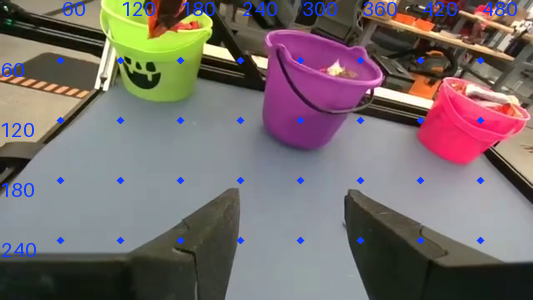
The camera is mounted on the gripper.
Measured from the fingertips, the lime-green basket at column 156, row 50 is 32.1 centimetres away.
